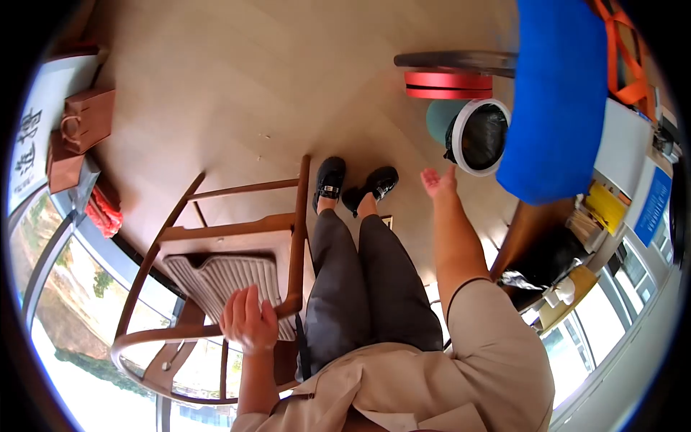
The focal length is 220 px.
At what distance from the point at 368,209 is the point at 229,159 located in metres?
0.633

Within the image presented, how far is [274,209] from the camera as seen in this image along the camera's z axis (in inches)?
41.07

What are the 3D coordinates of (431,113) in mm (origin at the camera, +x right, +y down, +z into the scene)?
(354, -429, 842)

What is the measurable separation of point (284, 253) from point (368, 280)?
0.871ft

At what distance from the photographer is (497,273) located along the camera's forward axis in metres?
0.301

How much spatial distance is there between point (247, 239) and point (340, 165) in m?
0.524

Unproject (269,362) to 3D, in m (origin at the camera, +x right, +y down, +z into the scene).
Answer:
(-0.152, 0.284, 0.333)

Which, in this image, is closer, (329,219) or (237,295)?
(237,295)

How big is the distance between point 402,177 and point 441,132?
12.93 inches

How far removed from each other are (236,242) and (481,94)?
2.751 ft

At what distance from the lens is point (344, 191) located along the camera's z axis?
1.074 meters

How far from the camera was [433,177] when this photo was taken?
61.6cm

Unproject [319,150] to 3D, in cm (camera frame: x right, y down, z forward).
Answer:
(-12.9, -27.3, 93.3)

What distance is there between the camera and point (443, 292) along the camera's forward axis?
31.3 centimetres

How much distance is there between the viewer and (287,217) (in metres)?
0.544

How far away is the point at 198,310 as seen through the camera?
0.631 meters

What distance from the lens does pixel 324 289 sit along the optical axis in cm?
54.8

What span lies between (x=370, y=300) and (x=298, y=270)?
27.2 cm

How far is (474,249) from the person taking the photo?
12.91 inches
